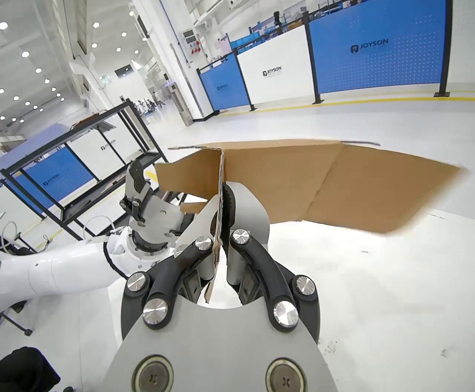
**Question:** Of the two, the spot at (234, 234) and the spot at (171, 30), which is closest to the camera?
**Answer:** The spot at (234, 234), it seems.

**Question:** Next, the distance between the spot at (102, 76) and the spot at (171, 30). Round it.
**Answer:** It's about 2.4 metres.

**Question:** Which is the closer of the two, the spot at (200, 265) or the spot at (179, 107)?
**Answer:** Going with the spot at (200, 265).

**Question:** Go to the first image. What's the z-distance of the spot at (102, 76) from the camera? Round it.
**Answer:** Around 4.3 metres.

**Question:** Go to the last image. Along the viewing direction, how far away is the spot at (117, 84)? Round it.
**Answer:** The camera is 4.3 metres from the spot at (117, 84).

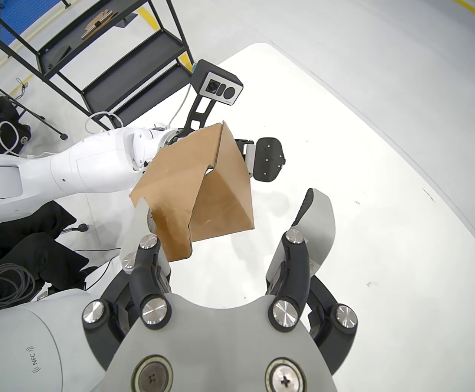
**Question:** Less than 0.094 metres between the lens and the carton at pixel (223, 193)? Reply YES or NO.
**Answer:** NO

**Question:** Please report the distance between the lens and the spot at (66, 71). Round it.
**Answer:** Somewhere near 1.8 metres.

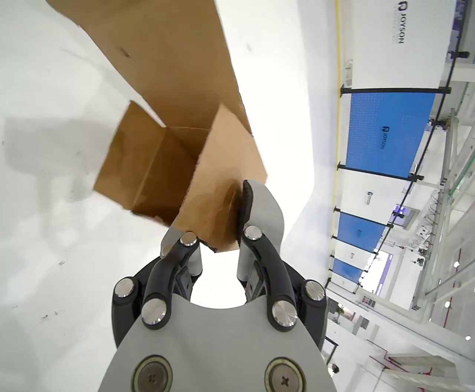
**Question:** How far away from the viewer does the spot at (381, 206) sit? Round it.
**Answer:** Roughly 3.3 metres from the viewpoint.

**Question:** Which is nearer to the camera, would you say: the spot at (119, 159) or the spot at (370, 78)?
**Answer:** the spot at (119, 159)

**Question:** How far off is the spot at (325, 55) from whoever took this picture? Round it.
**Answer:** Maybe 1.8 metres.

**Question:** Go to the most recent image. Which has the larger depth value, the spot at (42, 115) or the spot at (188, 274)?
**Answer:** The spot at (42, 115), by depth.

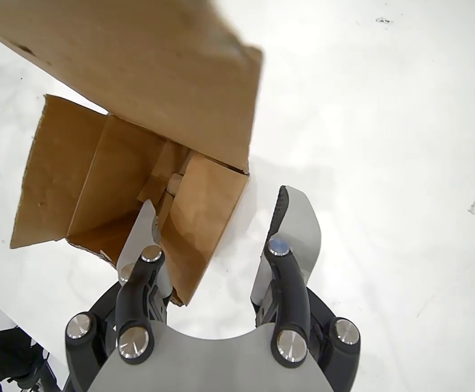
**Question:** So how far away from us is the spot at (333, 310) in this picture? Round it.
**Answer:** It's 0.2 metres away.

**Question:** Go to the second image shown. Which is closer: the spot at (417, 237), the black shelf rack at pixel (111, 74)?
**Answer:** That's the spot at (417, 237).

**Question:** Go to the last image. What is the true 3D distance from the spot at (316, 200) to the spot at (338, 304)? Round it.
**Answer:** The distance is about 0.1 metres.

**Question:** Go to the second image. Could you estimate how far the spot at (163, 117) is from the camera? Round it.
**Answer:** Looks like 0.5 metres.

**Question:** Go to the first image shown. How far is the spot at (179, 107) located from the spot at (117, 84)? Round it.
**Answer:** Best guess: 1.7 metres.

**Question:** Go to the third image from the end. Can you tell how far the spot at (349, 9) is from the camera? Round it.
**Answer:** The camera is 1.4 metres from the spot at (349, 9).

